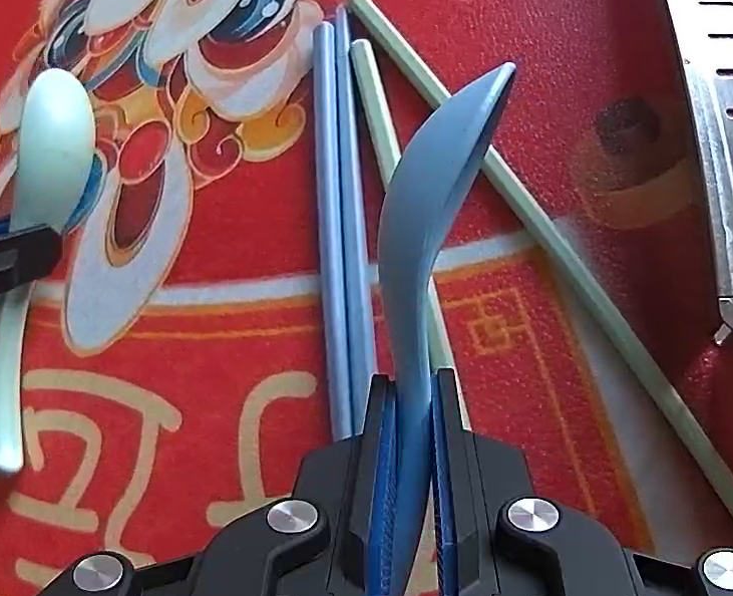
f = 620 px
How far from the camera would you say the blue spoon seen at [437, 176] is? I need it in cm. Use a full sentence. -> The blue spoon seen at [437, 176] appears at a camera distance of 11.0 centimeters.
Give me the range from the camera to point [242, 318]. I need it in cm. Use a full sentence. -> Along the camera's viewing axis, point [242, 318] is 18.3 centimeters out.
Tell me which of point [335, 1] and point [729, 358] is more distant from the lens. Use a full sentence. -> Of the two, point [335, 1] and point [729, 358], the farther is point [335, 1].
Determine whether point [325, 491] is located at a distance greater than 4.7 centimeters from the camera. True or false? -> true
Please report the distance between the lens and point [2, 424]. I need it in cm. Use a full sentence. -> From the lens, point [2, 424] is about 18.8 centimeters away.
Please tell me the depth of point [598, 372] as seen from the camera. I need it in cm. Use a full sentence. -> From where the picture was taken, point [598, 372] is about 14.6 centimeters away.
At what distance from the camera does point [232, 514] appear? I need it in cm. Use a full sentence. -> The distance from the camera to point [232, 514] is 16.2 centimeters.
